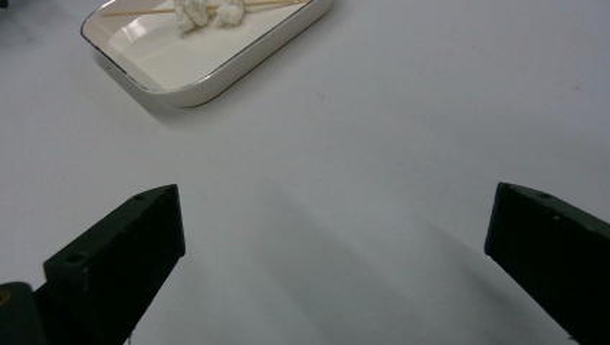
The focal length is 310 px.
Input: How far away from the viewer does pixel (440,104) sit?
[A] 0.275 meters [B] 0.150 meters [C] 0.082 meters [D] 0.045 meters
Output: [B]
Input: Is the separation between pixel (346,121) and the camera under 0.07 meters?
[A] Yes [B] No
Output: [B]
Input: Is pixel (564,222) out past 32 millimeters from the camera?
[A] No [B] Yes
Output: [B]
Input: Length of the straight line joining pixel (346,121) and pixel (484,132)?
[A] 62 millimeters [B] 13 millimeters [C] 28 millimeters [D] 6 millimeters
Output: [A]
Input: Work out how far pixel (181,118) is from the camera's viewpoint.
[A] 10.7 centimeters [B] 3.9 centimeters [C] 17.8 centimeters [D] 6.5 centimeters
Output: [C]
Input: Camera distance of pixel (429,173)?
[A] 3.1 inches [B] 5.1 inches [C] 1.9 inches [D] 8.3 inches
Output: [B]
